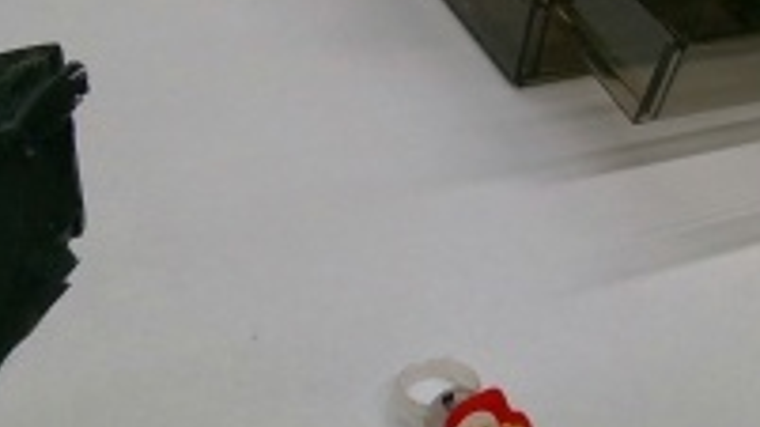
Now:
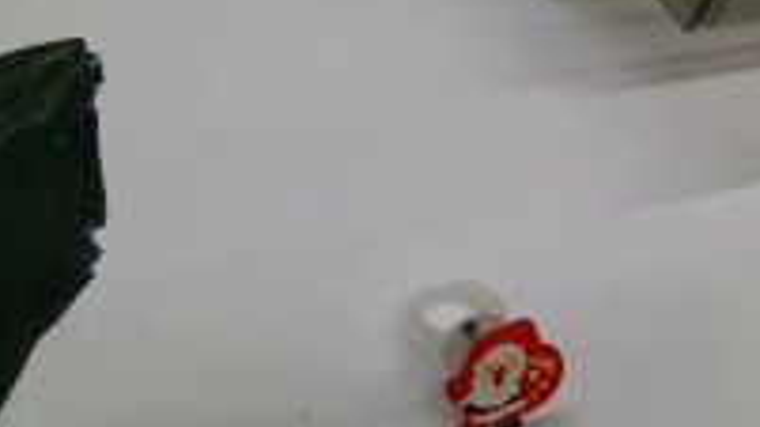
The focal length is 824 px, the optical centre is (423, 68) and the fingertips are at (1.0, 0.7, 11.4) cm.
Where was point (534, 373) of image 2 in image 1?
out of view
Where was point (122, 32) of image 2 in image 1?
[116, 134]
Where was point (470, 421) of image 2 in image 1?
out of view
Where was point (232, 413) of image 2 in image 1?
out of view
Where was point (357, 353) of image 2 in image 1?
out of view
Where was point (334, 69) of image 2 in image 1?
[316, 168]
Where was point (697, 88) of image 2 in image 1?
[649, 174]
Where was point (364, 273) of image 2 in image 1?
[352, 355]
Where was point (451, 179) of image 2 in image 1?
[428, 265]
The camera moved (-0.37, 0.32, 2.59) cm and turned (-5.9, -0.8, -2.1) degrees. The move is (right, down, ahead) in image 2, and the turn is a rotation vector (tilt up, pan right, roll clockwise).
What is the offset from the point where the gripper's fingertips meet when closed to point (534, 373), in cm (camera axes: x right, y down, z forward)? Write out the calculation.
In image 1: out of view, so can't triangulate
Depth ≈ 15.8 cm
Right of the camera = (x - centre x) * depth / focal length = (534 - 423) * 15.8 / 824 = 2.1 cm
Down from the camera = (y - centre y) * depth / focal length = (373 - 68) * 15.8 / 824 = 5.8 cm
From the fingertips = (right, down, depth) - fingertips = (2.1, 5.8, 15.8) - (1.0, 0.7, 11.4) = (1.1, 5.1, 4.4) cm
Would the fingertips close on that exact spot? no
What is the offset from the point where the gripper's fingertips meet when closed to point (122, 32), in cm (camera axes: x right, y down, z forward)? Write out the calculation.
In image 1: (116, 134)
Lens distortion: small
With the camera's turn undone = (116, 134) rotated by (5.9, 0.8, 2.1) degrees = (129, 38)
Parallax in x = 129 - 122 = 7 px, too small to triangulate
Depth ≈ 23.4 cm
Right of the camera = (x - centre x) * depth / focal length = (122 - 423) * 23.4 / 824 = -8.5 cm
Down from the camera = (y - centre y) * depth / focal length = (32 - 68) * 23.4 / 824 = -1.0 cm
From the fingertips = (right, down, depth) - fingertips = (-8.5, -1.0, 23.4) - (1.0, 0.7, 11.4) = (-9.5, -1.7, 12.0) cm
Would the fingertips close on that exact spot? no
